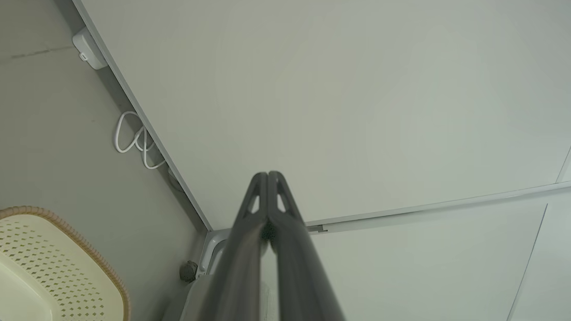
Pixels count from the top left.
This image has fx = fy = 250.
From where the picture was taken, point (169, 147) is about 77.1 cm away.
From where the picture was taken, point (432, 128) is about 71.5 cm away.
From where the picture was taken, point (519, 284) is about 106.0 cm away.
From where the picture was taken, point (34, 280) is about 39.9 cm away.
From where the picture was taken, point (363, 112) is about 69.7 cm away.
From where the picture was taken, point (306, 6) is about 56.1 cm away.
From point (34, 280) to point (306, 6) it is 75.0 cm.
